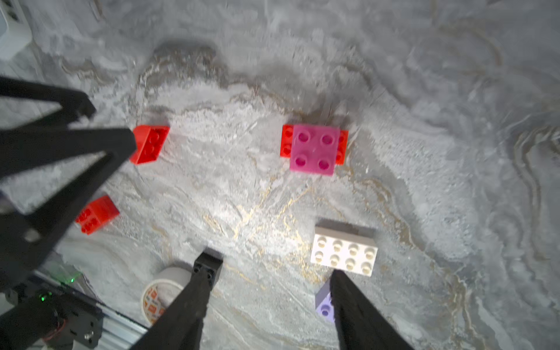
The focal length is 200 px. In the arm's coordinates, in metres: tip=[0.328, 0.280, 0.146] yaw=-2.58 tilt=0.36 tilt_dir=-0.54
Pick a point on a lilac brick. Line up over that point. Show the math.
Lilac brick: at (323, 303)
Spot straight below the gripper: (292, 200)
Offset right in the image ≈ 0.039 m
Offset up in the image ≈ -0.106 m
Image right, in the arm's axes = (cos(yaw), sin(yaw)) = (cos(-2.58), sin(-2.58)) = (-0.846, -0.533)
Image up, in the arm's axes = (-sin(yaw), cos(yaw)) = (0.533, -0.846)
Move = offset right · image right + offset up · image up = 0.039 · (-0.846, -0.533) + (-0.106) · (0.533, -0.846) = (-0.089, 0.069) m
New position = tip + move = (0.328, 0.280) + (-0.089, 0.069) = (0.239, 0.349) m
Length of the move = √((-0.089)² + 0.069²) = 0.113 m
Lined up to begin with (within 0.02 m)? 0.113 ≥ 0.02, so no
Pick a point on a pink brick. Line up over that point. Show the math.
Pink brick: at (316, 140)
Spot straight below the gripper: (292, 200)
Offset right in the image ≈ 0.021 m
Offset up in the image ≈ 0.065 m
Image right, in the arm's axes = (cos(yaw), sin(yaw)) = (cos(-2.58), sin(-2.58)) = (-0.846, -0.533)
Image up, in the arm's axes = (-sin(yaw), cos(yaw)) = (0.533, -0.846)
Move = offset right · image right + offset up · image up = 0.021 · (-0.846, -0.533) + 0.065 · (0.533, -0.846) = (0.017, -0.066) m
New position = tip + move = (0.328, 0.280) + (0.017, -0.066) = (0.345, 0.214) m
Length of the move = √(0.017² + (-0.066)²) = 0.068 m
Lined up to begin with (within 0.02 m)? 0.068 ≥ 0.02, so no
